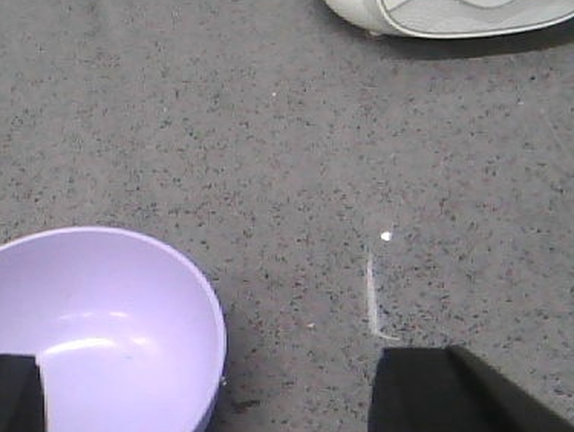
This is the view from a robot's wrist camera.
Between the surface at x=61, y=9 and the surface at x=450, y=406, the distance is 58 cm.
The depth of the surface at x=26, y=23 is 59 cm.
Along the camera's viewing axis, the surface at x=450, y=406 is 10 cm out.
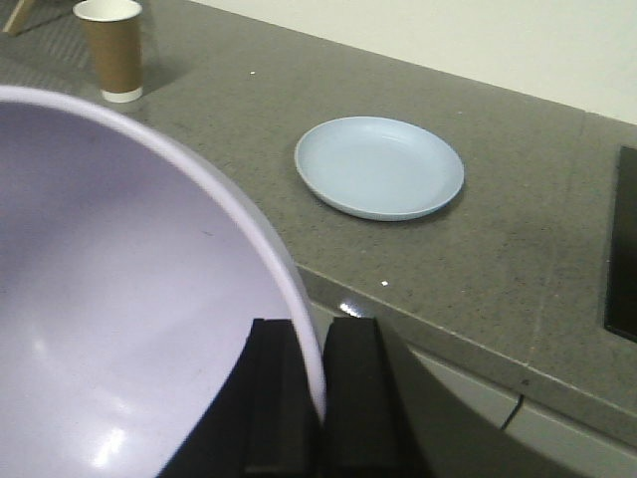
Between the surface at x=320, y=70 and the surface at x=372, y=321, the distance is 88 cm.
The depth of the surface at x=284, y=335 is 11 cm.
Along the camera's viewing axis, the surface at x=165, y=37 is 99 cm out.
